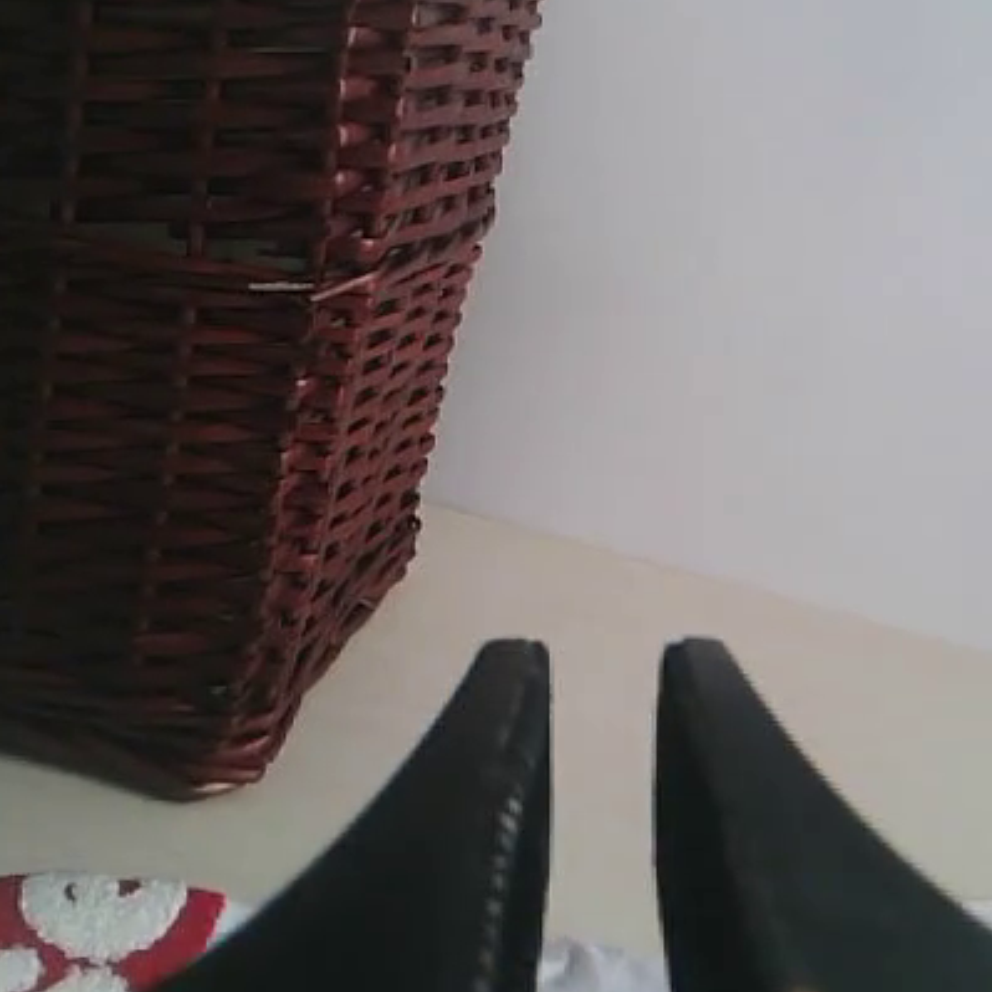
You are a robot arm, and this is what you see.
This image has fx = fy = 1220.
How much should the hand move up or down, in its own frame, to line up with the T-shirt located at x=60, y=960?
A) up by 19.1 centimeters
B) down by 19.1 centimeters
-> B
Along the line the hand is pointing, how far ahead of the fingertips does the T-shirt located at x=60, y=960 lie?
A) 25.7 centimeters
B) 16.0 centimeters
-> B
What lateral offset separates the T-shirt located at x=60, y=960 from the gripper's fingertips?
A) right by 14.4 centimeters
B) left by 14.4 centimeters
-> B
